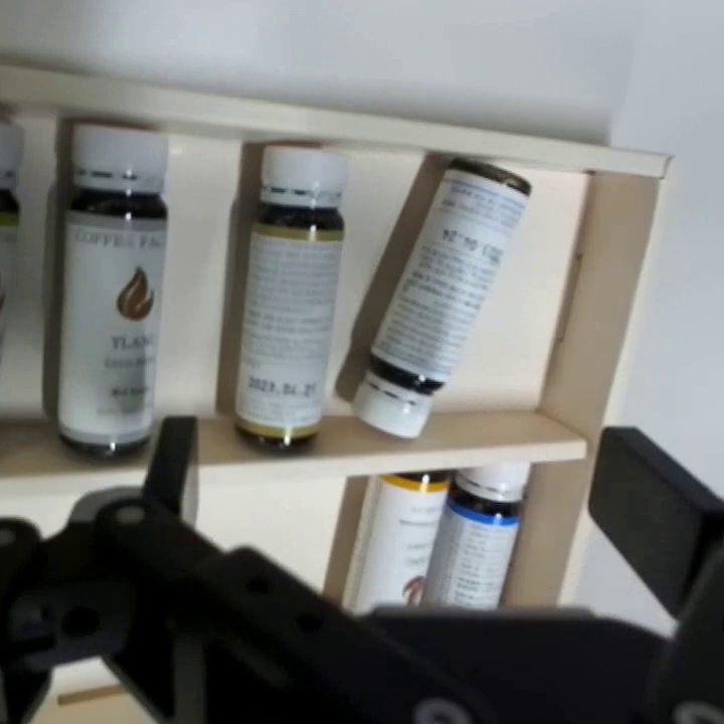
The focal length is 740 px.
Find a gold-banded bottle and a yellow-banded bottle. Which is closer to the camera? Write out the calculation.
Gold-banded bottle: at (290, 321), depth ~ 18.9 cm
Yellow-banded bottle: at (403, 533), depth ~ 22.1 cm
Comparison: 18.9 < 22.1
Closer to the camera: gold-banded bottle
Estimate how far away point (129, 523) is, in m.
0.113
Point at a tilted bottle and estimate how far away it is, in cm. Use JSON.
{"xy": [450, 277], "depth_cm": 20.2}
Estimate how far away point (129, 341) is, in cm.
17.8
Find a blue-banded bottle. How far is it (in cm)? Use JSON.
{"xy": [476, 544], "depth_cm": 23.4}
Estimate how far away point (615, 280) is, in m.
0.228
